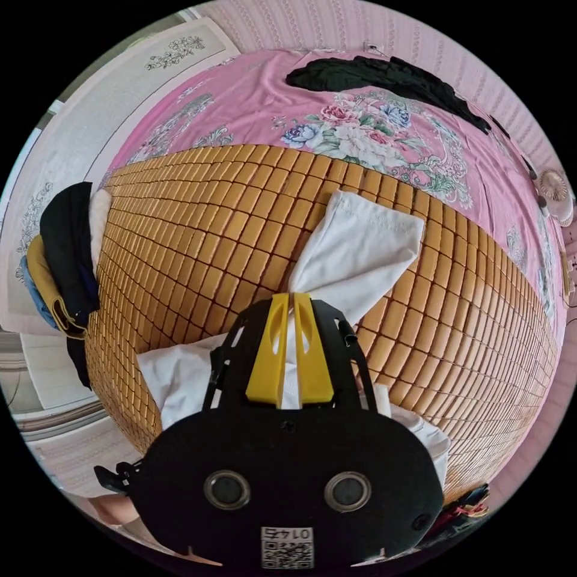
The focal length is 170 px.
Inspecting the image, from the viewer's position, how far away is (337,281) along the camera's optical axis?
0.18 metres

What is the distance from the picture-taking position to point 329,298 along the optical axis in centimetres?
17.6

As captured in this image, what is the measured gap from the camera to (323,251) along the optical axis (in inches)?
7.42

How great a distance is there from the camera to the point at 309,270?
7.27 inches

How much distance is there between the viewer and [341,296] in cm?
17.5

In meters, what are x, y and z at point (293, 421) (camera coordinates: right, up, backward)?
(0.001, -0.041, -0.045)

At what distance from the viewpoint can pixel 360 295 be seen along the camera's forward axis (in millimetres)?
173

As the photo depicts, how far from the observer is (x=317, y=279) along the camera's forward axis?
182mm

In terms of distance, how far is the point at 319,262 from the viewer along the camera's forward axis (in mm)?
186

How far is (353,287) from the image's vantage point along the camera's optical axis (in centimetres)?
17.5

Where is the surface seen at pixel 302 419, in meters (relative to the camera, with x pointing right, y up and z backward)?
(0.004, -0.041, -0.046)
